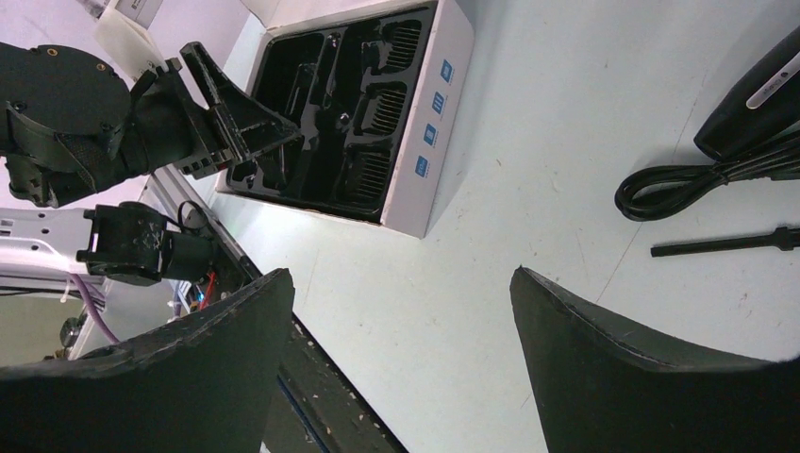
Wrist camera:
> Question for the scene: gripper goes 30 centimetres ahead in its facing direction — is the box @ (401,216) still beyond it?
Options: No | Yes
No
